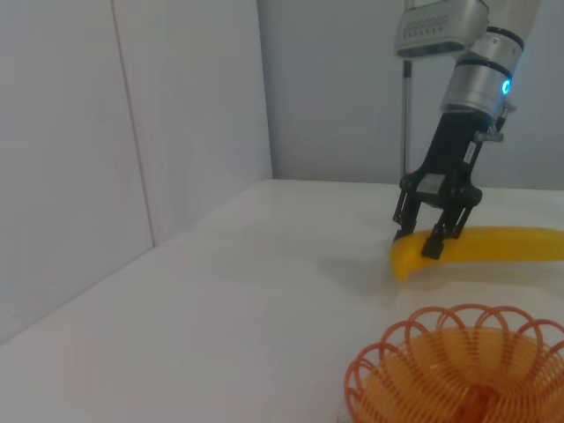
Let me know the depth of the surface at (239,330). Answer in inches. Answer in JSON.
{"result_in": 18.8}
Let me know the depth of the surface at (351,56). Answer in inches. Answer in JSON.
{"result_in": 33.0}
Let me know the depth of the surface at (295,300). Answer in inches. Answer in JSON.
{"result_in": 20.6}
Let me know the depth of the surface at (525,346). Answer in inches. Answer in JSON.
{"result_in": 15.1}
